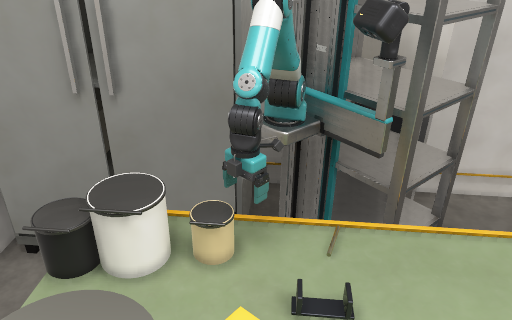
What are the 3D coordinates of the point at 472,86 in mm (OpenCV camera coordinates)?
(710, -241, 1362)

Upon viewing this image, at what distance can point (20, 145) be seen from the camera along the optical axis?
77.12 inches

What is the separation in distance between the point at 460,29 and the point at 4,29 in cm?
235.6

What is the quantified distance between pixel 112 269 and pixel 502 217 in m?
2.60

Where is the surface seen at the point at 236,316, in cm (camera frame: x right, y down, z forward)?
(-4.3, 34.6, 91.9)

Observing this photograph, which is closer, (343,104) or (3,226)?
(343,104)

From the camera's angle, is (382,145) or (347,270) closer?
(347,270)

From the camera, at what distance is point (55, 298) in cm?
67.9

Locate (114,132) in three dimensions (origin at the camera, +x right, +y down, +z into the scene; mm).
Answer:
(-641, -125, 1881)

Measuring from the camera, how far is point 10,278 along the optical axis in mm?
2183

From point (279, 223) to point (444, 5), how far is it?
0.72 m

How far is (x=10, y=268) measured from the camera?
2.25 metres

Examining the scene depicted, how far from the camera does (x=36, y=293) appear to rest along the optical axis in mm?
975

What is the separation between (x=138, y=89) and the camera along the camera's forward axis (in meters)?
1.77

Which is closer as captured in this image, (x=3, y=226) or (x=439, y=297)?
(x=439, y=297)

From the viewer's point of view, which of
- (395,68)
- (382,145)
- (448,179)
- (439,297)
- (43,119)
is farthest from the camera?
(43,119)

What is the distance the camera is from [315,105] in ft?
4.43

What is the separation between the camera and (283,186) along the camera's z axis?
1.73 m

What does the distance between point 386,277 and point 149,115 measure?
4.004 ft

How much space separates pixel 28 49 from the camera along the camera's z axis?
1730mm

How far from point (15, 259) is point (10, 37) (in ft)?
4.13

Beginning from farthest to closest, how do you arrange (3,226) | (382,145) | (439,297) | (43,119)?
(3,226) > (43,119) > (382,145) > (439,297)

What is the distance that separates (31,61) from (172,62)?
608mm
